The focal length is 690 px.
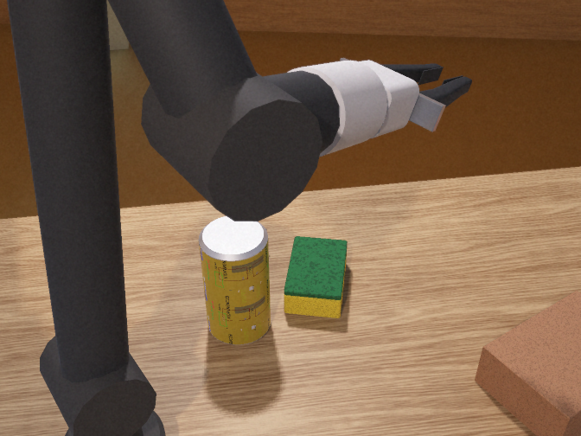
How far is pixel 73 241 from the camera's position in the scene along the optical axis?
16.62 inches

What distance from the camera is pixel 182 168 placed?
1.125ft

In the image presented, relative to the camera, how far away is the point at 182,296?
2.493 ft

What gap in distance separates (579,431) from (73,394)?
429mm

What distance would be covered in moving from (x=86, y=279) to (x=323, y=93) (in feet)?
0.63

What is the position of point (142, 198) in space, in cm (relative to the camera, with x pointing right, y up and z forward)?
(-47.4, 6.2, 219.7)

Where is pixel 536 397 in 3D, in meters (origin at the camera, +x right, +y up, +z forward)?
(0.210, -0.153, 0.604)

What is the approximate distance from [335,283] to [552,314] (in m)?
0.21

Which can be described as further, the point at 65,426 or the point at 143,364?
the point at 143,364

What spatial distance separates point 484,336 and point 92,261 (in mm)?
437

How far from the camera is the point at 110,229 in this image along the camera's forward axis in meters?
0.43

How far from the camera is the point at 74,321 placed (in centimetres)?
46.0

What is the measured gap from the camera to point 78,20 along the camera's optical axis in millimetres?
350

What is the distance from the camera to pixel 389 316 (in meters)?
0.74

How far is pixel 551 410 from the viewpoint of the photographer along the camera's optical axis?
0.59 meters

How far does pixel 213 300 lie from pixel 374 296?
189 mm

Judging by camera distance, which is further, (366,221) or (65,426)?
(366,221)

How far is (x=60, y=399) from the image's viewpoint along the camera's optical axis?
0.50m

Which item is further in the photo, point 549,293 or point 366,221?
point 366,221

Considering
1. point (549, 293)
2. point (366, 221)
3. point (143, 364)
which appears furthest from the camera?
point (366, 221)

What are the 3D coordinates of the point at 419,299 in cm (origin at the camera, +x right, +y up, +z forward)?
(13.9, -8.8, 75.6)

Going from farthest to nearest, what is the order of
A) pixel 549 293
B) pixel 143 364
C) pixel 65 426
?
pixel 549 293, pixel 143 364, pixel 65 426

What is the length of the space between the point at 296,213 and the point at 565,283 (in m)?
0.32
